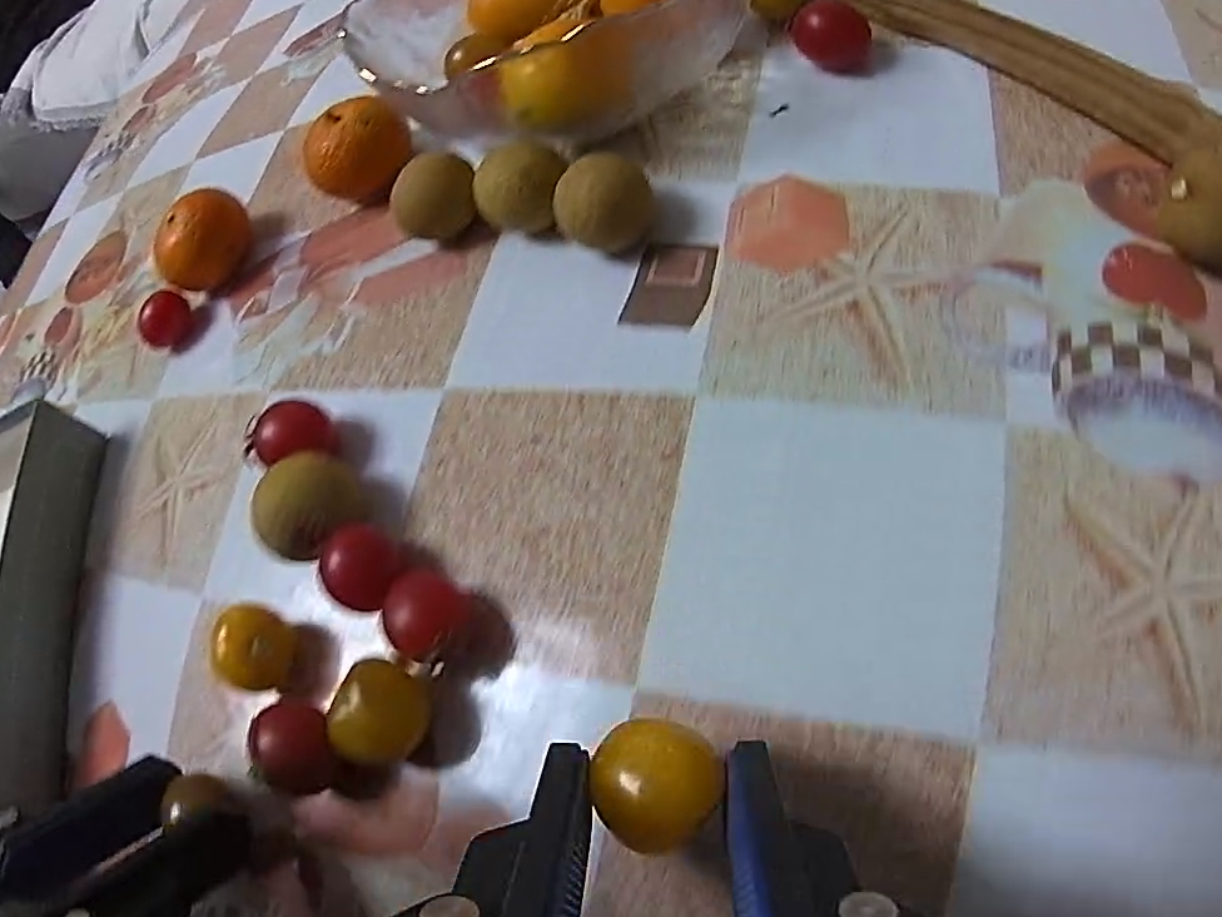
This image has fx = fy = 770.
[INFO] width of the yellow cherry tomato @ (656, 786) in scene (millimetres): 21
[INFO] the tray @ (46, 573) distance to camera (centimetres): 19.9
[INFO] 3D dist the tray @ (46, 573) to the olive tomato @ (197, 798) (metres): 0.123
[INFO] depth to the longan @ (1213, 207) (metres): 0.120
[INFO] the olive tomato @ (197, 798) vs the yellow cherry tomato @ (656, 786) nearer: yellow cherry tomato
